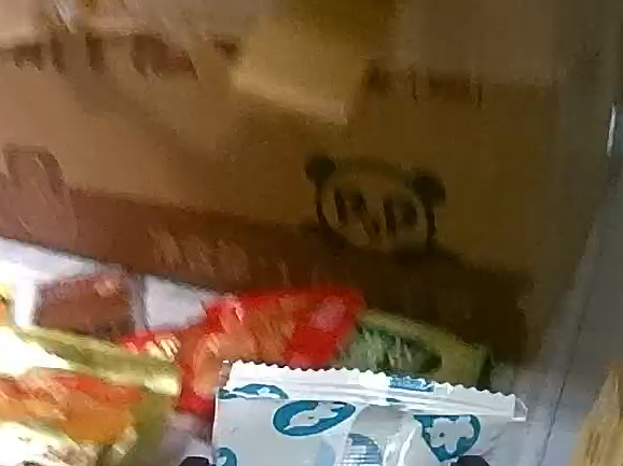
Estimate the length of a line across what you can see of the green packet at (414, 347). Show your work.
Physical size ~ 4.3 cm
Edges: (351, 338), (490, 358)
Apparent size = sqrt((490 - 351)**2 + (358 - 338)**2) = 140 px
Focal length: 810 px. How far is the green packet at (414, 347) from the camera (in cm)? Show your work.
Distance = focal length * physical size / apparent size = 810 * 4.3 / 140 = 24.9 cm
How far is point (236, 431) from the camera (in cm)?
12.9
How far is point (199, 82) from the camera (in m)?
0.255
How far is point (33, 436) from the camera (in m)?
0.205
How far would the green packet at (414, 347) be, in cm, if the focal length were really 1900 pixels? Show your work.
Distance = focal length * physical size / apparent size = 1900 * 4.3 / 140 = 58.4 cm
